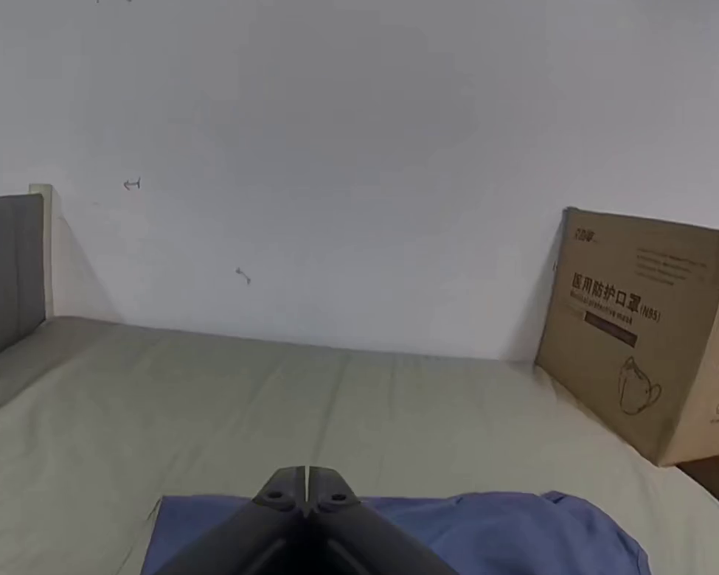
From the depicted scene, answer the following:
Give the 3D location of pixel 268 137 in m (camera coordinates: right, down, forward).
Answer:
(-0.229, -0.392, 1.027)

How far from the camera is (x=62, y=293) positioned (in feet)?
3.37

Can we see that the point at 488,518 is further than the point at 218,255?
No

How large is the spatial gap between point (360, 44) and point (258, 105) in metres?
0.32

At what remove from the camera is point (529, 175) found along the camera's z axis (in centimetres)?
114.7

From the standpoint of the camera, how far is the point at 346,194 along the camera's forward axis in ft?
3.58

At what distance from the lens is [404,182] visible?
1.10 m

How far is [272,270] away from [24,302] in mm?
683

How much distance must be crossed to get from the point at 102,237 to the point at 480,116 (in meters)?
1.11

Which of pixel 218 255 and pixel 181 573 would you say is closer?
pixel 181 573

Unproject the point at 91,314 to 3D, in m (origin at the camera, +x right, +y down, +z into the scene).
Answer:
(-0.777, 0.079, 1.055)

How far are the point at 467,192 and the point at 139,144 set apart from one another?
0.91m

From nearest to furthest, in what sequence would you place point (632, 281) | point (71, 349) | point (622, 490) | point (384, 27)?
point (622, 490) < point (71, 349) < point (632, 281) < point (384, 27)

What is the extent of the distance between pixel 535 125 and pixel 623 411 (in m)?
0.81

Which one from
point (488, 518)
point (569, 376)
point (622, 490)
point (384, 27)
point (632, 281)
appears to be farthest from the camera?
point (569, 376)

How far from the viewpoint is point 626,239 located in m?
0.92

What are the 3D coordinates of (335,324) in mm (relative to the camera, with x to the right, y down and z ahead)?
(-65, 104, 1165)

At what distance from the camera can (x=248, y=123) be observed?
1011 mm

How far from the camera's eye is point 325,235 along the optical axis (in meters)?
1.11

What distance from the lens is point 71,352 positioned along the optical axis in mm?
805

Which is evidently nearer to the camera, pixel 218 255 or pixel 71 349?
pixel 71 349

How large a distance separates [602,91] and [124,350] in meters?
1.57

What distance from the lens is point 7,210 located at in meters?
0.74
